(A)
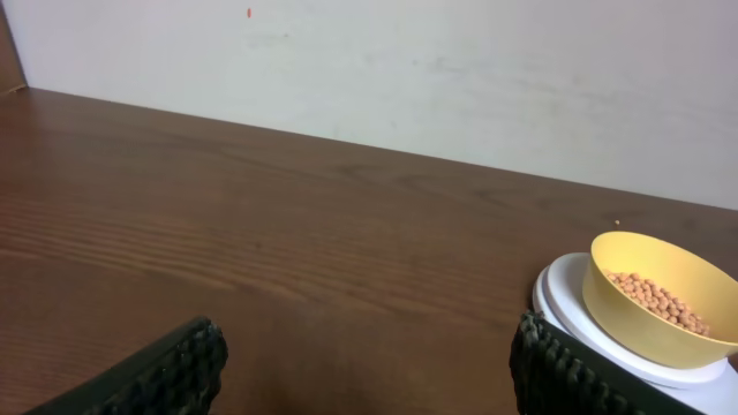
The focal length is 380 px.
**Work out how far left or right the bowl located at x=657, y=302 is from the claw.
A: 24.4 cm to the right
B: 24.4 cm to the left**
A

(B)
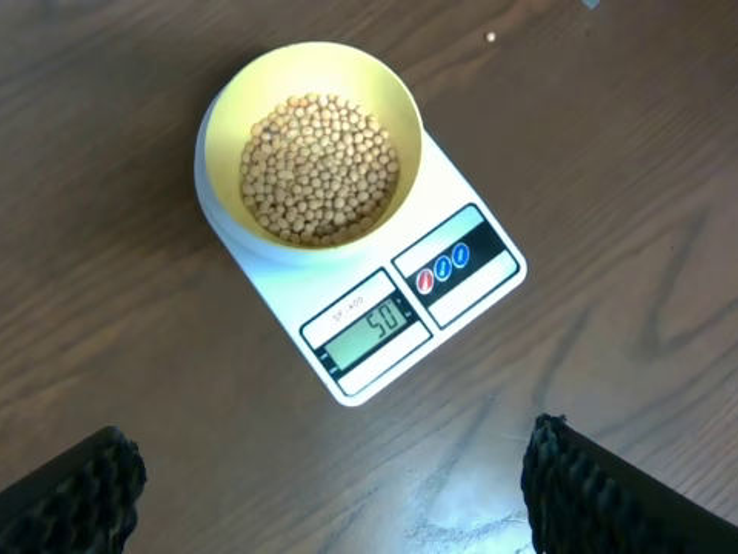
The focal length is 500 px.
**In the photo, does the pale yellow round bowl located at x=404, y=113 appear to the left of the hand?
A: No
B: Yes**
A

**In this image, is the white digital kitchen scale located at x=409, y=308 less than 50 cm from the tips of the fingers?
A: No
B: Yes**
B

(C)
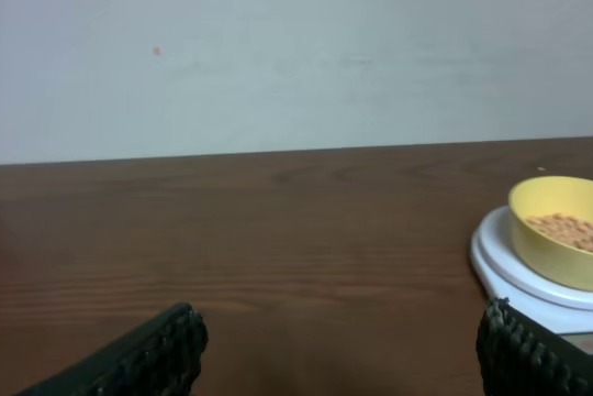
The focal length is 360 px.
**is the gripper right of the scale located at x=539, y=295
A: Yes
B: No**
B

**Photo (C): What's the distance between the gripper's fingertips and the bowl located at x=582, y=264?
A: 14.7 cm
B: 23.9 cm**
B

